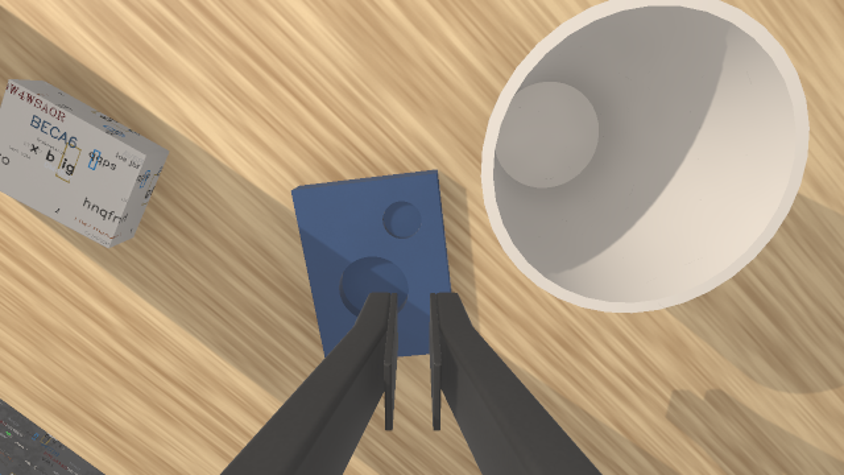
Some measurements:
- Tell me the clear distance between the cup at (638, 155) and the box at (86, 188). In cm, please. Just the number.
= 15.2
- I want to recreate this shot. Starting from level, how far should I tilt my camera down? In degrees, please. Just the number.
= 74
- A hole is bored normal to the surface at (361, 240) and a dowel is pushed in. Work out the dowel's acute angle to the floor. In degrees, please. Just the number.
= 90
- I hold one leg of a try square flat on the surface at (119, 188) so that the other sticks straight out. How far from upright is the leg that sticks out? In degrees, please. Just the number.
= 0
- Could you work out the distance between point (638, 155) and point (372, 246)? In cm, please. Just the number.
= 12.2
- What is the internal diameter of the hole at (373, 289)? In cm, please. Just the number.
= 3.5
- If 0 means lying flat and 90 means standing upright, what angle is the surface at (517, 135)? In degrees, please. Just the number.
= 0
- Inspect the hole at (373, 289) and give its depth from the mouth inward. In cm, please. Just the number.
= 0.8
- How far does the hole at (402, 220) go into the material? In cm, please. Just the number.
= 0.4
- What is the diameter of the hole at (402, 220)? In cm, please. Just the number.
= 1.8
